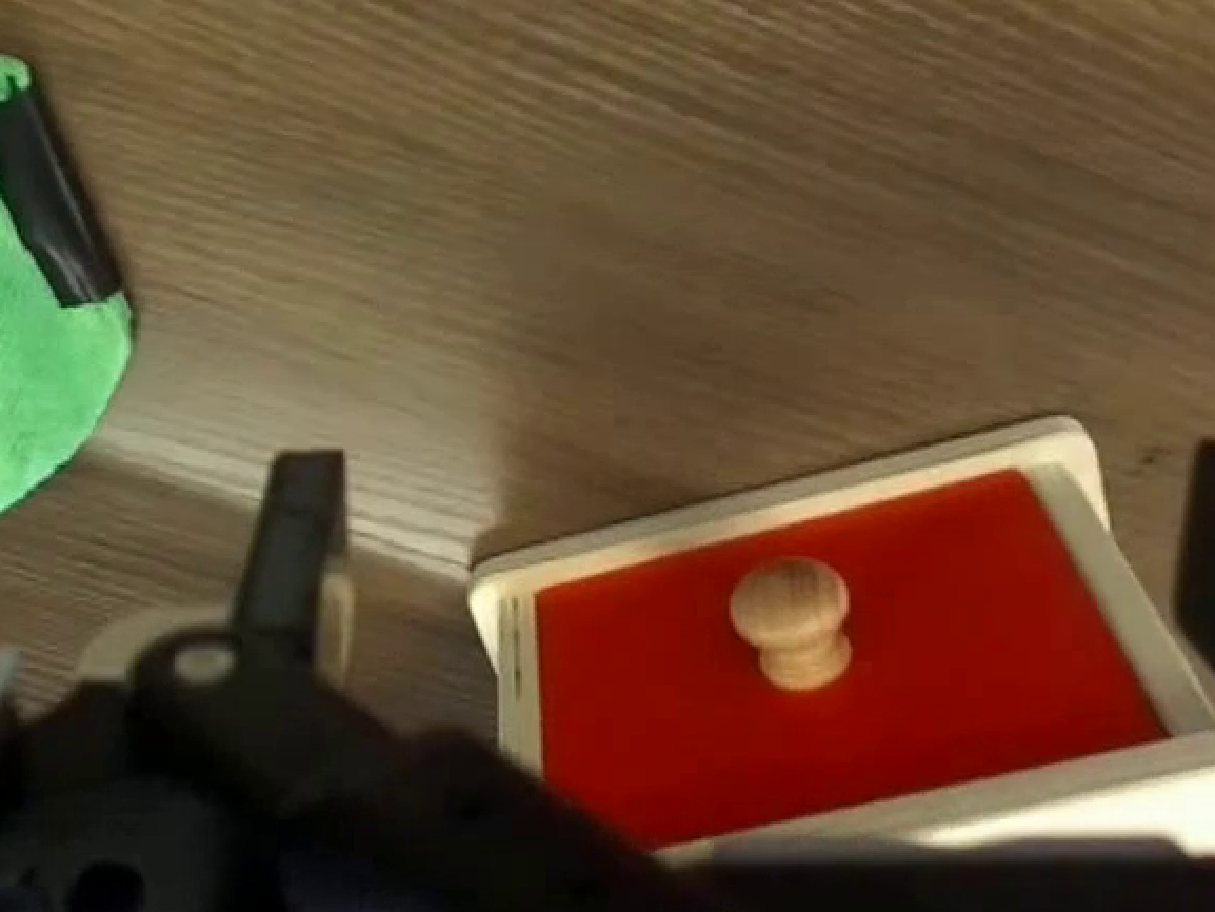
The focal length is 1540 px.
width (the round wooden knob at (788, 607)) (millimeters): 21
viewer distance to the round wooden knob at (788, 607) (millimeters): 301
